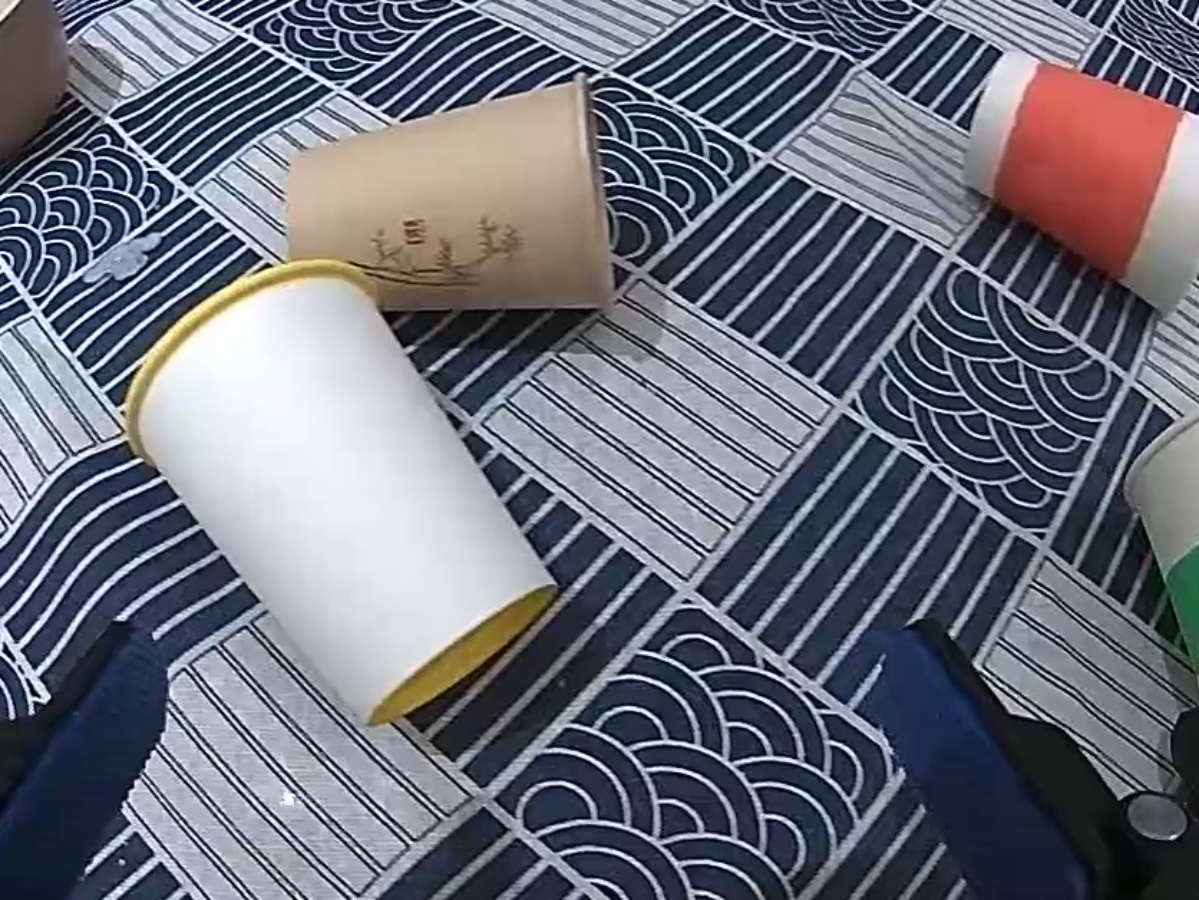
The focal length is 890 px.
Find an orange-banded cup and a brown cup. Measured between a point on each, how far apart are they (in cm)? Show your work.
Orange-banded cup: pixel (1103, 180), depth ~ 22.9 cm
Brown cup: pixel (451, 203), depth ~ 22.5 cm
Difference across the image ~ 20.3 cm
Depth difference = 22.9 - 22.5 = 0.4 cm
Distance = sqrt(difference across the image**2 + depth difference**2) = sqrt(20.3**2 + 0.4**2) = 20.3 cm
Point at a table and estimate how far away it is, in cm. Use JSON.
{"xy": [664, 883], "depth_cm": 17.9}
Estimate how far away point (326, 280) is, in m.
0.199
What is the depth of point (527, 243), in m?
0.224
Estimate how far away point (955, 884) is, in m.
0.170
